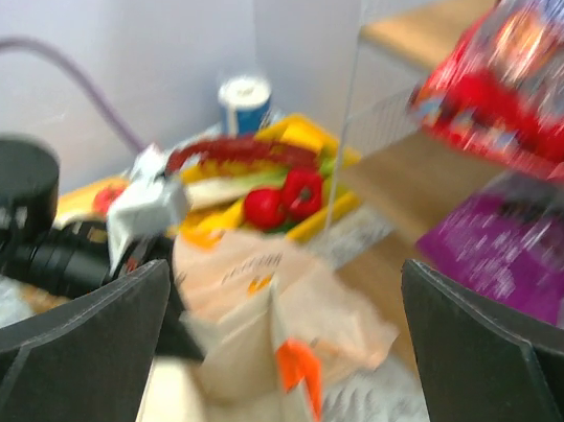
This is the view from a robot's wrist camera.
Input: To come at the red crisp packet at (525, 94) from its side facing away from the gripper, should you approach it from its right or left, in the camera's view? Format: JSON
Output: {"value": "right"}
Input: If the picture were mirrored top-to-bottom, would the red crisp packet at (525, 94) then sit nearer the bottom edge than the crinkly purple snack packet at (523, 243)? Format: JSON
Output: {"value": "yes"}
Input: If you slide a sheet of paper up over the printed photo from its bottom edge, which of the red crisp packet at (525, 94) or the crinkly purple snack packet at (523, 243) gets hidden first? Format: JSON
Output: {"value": "the crinkly purple snack packet"}
